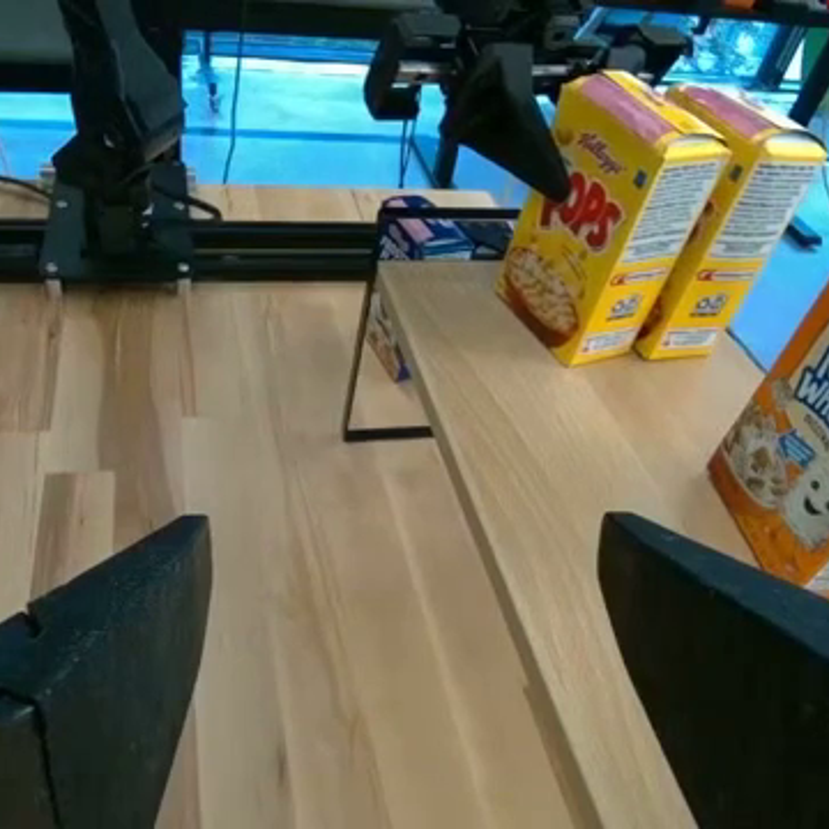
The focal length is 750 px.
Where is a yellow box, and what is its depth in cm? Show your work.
Pixel: (597, 240)
Edge pixels: (537, 333), (658, 98)
Apparent span = √((658 - 537)² + (333 - 98)²) = 264 px
Physical span ≈ 12.6 cm
Depth = focal length · physical span / apparent span = 750 · 12.6 / 264 = 35.8 cm
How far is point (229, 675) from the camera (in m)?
0.400
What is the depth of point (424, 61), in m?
0.371
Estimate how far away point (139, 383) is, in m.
0.559
